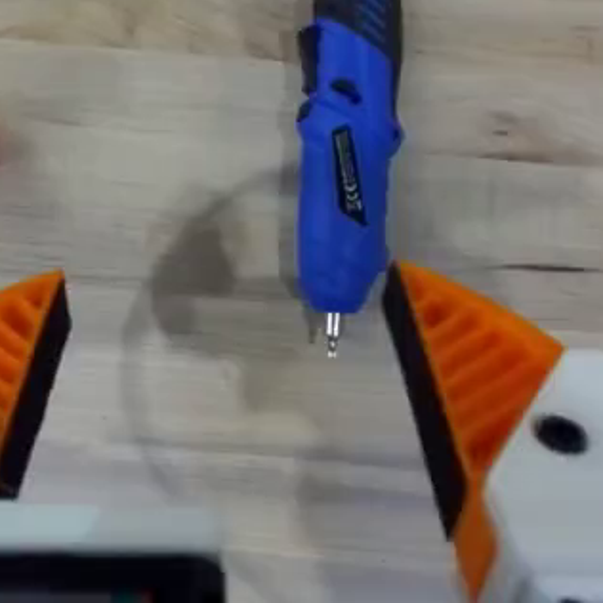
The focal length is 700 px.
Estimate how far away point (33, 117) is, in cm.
40.4
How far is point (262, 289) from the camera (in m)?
0.402
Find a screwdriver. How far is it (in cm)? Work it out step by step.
Position in the image: (348, 126)
Edge pixels: (300, 138), (401, 138)
Size in pixels = 401 - 300 = 101 px
Actual size ≈ 5.3 cm
Depth = focal length · actual size / size in pixels = 700 · 5.3 / 101 = 36.7 cm
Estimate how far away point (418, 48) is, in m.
0.393
